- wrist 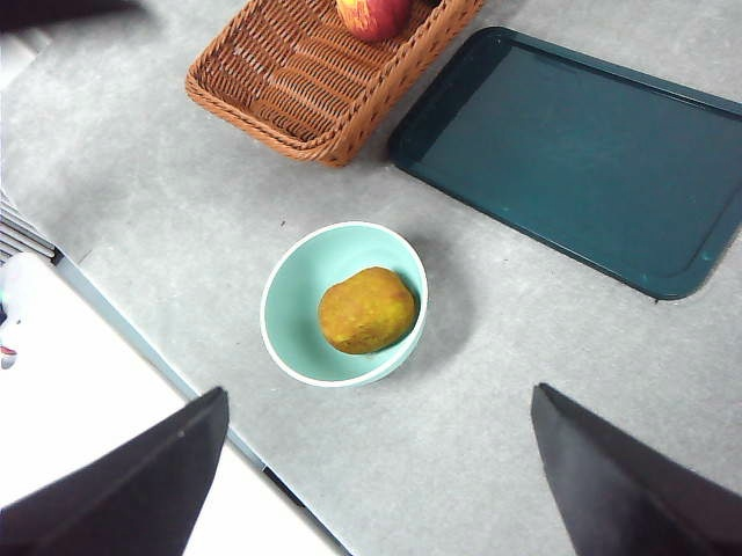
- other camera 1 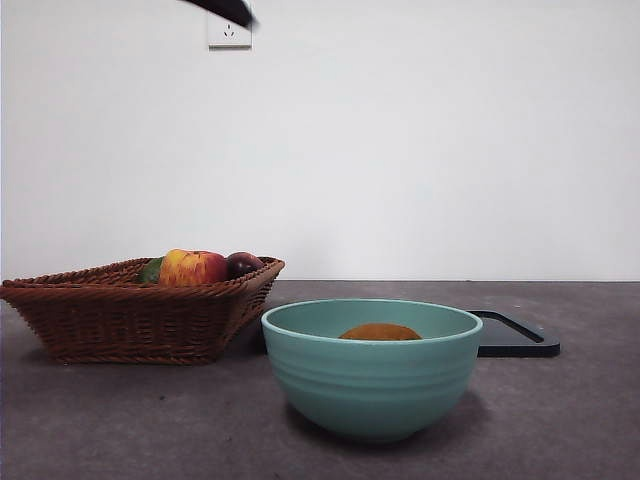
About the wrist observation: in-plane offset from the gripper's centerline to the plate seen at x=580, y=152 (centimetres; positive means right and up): (15.5, 1.5)
